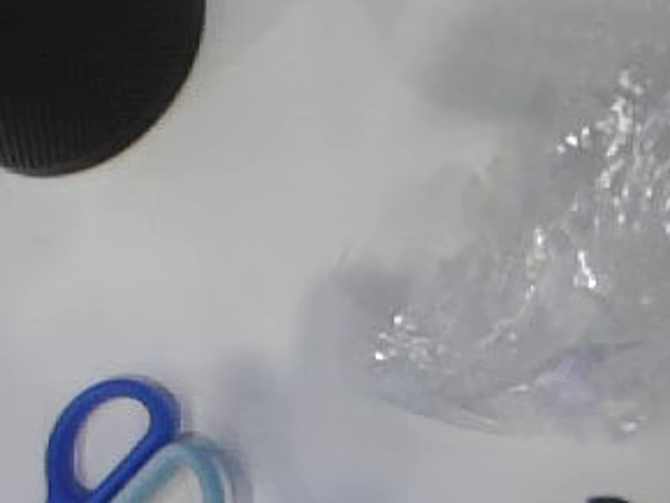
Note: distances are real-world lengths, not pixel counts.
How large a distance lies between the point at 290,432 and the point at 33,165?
0.10 meters

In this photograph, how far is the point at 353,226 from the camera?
0.26 metres

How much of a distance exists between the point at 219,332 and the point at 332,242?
1.33 inches

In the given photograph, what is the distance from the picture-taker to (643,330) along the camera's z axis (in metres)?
0.23

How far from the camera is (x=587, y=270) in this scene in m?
0.24

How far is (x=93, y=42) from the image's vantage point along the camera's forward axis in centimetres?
25.7

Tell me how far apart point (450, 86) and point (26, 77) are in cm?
9.5

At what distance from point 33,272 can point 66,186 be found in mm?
24

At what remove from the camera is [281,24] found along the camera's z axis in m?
0.28

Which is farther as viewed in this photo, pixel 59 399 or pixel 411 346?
pixel 59 399

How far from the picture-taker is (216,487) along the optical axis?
24.2 cm

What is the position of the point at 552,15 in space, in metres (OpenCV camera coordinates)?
(0.048, -0.052, 0.258)

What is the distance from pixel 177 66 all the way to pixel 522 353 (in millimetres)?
114

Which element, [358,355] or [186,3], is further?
[186,3]

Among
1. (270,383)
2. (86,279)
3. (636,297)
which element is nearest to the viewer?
(636,297)

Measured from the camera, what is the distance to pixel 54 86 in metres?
0.26

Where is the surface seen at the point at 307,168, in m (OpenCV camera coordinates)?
(-0.007, -0.020, 0.268)

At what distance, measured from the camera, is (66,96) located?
263 millimetres

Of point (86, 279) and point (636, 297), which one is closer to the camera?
point (636, 297)

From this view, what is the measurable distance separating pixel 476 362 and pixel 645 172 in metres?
0.05

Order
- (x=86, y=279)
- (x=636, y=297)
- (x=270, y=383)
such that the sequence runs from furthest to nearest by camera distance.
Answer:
(x=86, y=279) > (x=270, y=383) > (x=636, y=297)

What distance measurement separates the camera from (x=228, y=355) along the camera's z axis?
0.26 m

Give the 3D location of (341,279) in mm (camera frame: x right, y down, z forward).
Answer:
(2, 6, 255)
